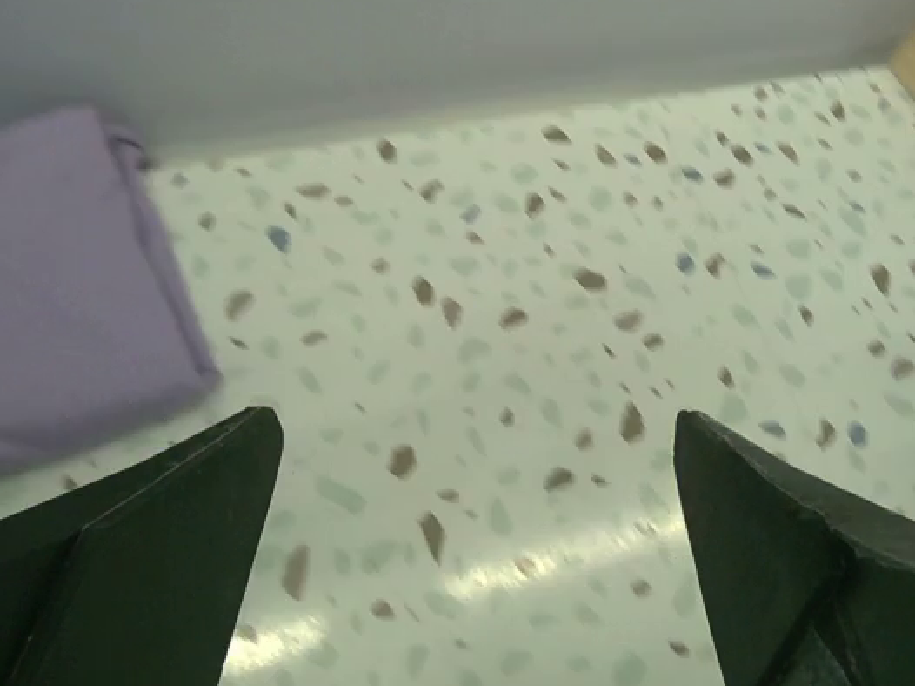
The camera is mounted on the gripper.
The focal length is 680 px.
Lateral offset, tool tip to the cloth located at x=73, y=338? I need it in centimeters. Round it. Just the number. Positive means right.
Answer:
-23
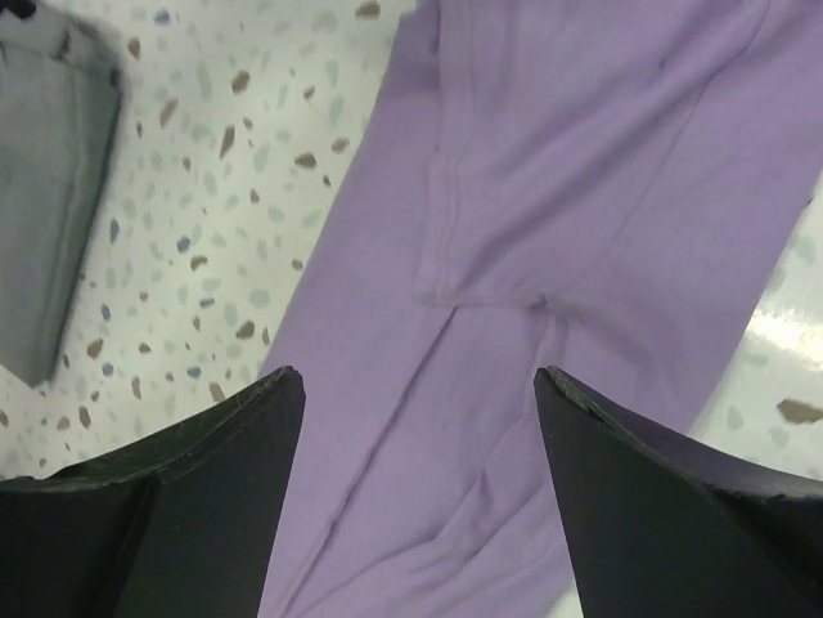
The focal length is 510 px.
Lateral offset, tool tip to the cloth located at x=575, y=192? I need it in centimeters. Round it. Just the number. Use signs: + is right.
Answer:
+9
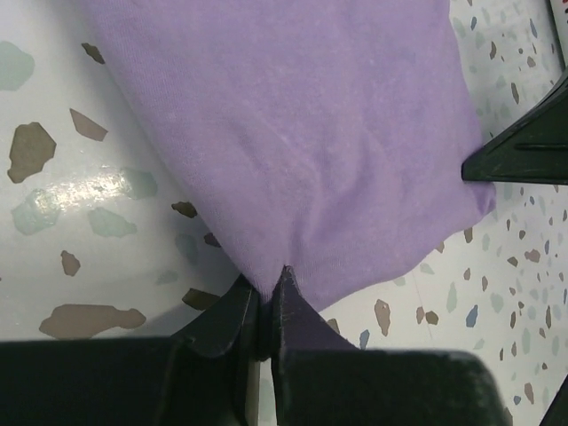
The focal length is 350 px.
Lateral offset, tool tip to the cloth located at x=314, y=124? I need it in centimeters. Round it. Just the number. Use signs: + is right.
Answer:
+2
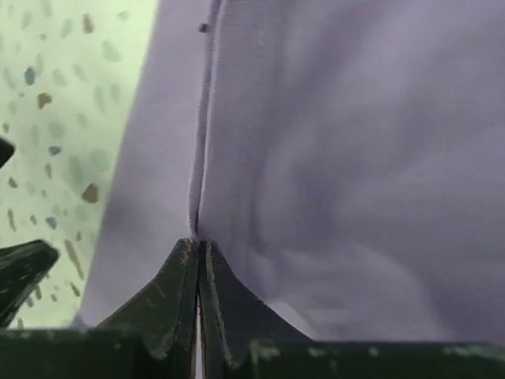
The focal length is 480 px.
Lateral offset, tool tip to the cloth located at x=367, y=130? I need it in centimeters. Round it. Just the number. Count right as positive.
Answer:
+5
